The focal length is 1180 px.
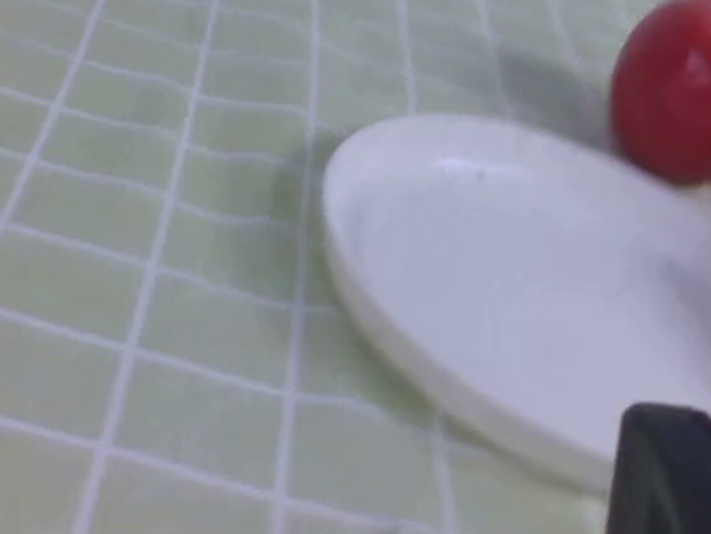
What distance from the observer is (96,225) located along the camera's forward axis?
37.7 centimetres

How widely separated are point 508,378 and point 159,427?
0.13 meters

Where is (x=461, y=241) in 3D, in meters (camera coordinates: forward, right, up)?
(0.446, 0.040, 0.010)

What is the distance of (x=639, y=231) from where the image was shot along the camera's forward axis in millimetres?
493

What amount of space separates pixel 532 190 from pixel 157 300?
19.5 centimetres

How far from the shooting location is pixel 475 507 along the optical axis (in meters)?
0.34

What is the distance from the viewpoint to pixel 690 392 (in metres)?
0.42

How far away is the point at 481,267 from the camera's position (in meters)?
0.44

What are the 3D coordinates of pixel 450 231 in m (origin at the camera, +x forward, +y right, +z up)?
(0.448, 0.035, 0.013)

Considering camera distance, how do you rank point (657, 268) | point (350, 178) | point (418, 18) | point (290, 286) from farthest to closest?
1. point (418, 18)
2. point (657, 268)
3. point (350, 178)
4. point (290, 286)

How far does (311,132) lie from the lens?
1.569ft

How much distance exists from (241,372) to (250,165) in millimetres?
118

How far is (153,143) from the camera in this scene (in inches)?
16.92

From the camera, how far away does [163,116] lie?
0.45m

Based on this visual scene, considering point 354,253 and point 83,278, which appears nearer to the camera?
point 83,278

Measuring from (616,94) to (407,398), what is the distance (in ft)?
0.80

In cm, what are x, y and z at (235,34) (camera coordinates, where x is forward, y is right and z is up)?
(53.0, -5.4, 10.5)

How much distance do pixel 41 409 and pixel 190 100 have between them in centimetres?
19.2

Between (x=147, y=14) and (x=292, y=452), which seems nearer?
(x=292, y=452)

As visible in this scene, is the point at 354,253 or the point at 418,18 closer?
the point at 354,253

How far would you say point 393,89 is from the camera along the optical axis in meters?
0.54

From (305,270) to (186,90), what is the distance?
0.371ft

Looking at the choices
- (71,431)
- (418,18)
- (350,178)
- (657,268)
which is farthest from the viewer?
(418,18)
